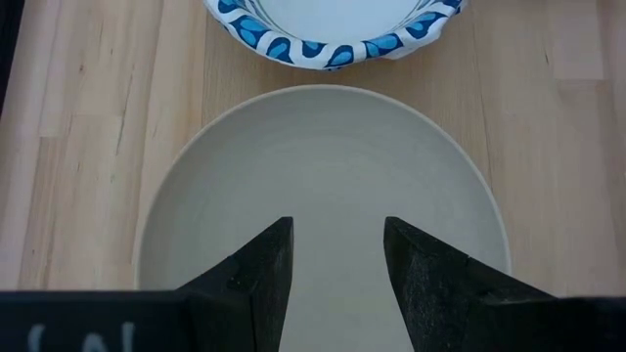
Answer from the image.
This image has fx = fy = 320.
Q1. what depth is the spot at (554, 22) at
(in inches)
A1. about 10.9 in

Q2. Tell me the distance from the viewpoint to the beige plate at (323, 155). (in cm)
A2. about 21.8 cm

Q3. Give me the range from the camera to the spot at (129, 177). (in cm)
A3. about 26.2 cm

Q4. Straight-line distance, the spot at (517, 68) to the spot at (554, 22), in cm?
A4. about 5.7 cm

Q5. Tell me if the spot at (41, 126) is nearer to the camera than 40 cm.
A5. yep

